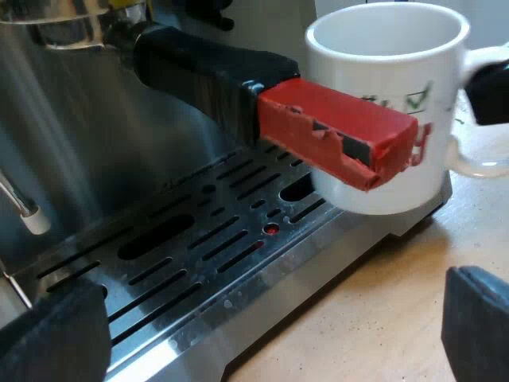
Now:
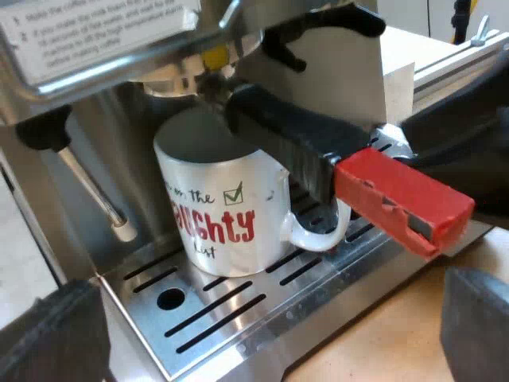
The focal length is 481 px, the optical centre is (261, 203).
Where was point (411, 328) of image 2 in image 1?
[362, 313]
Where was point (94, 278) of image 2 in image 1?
[3, 279]
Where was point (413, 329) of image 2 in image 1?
[364, 314]
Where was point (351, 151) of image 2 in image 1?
[276, 81]
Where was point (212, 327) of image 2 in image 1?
[142, 321]
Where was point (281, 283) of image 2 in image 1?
[218, 271]
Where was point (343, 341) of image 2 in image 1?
[291, 333]
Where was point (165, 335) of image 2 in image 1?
hidden
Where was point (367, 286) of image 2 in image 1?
[313, 270]
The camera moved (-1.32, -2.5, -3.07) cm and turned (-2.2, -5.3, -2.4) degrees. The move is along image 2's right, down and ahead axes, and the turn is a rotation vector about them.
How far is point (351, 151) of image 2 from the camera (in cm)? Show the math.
Same point in image 1: (276, 81)
Lens distortion: small
With the camera's turn undone = (276, 81) rotated by (2.2, 5.3, 2.4) degrees = (327, 62)
Parallax in y = 62 - 151 = -89 px
Pixels from centre = 62 - 203 = -141 px
Depth = (focal length × move down - pixels from centre × move ahead) / parallax = (481 × (-2.5) - (-141) × (-3.07)) / (-89) = (-1202.5 - 432.87) / (-89) = -1635.37 / (-89) = 18.4 cm
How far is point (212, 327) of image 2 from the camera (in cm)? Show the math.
Same point in image 1: (142, 321)
Lens distortion: small
With the camera's turn undone = (142, 321) rotated by (2.2, 5.3, 2.4) degrees = (185, 296)
Parallax in y = 296 - 327 = -31 px
Pixels from centre = 296 - 203 = 93 px
Depth = (focal length × move down - pixels from centre × move ahead) / parallax = (481 × (-2.5) - 93 × (-3.07)) / (-31) = (-1202.5 - (-285.51)) / (-31) = -916.99 / (-31) = 29.6 cm
